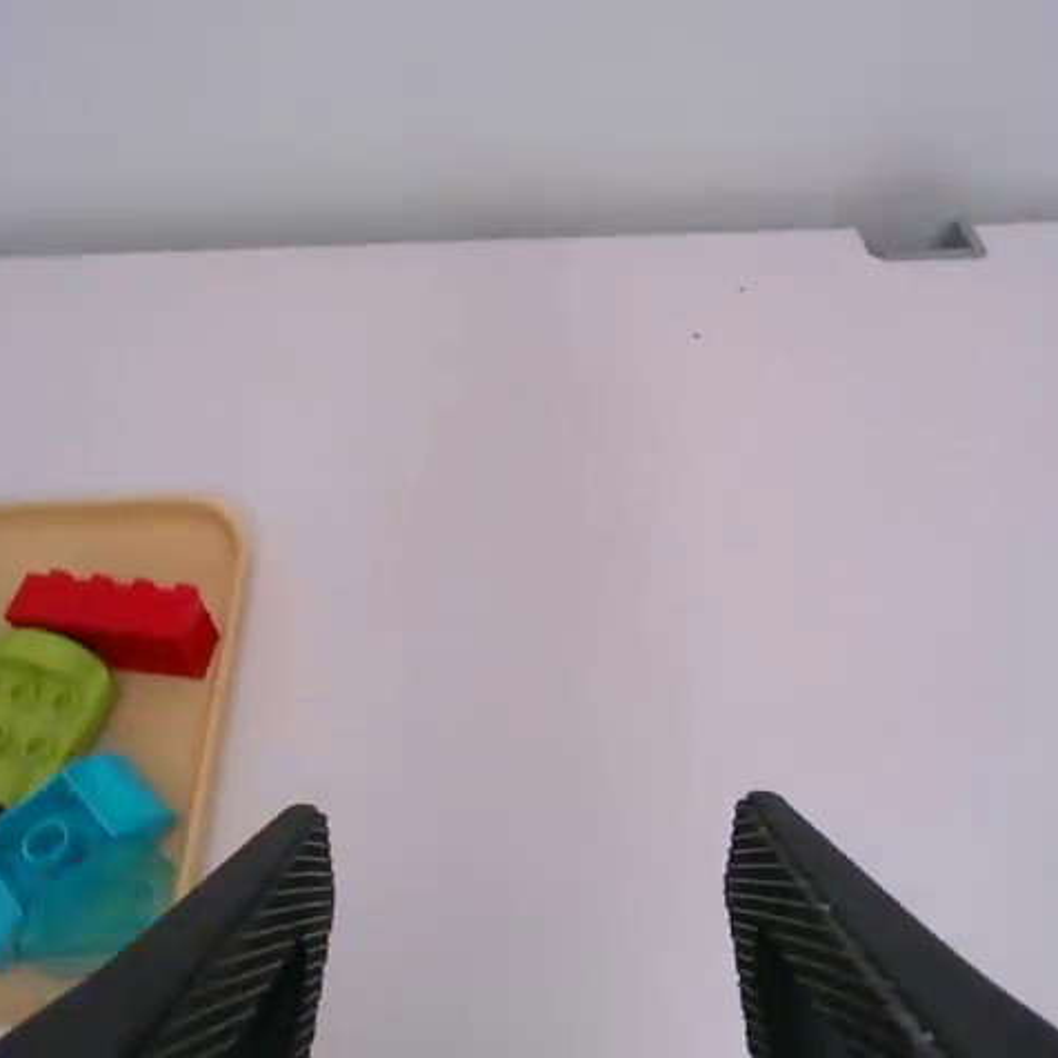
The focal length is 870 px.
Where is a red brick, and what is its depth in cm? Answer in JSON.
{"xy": [114, 619], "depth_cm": 29.5}
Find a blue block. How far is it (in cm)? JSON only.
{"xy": [61, 836], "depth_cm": 26.0}
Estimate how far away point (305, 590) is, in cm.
34.3
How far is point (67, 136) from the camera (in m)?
0.452
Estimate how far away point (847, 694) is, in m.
0.316
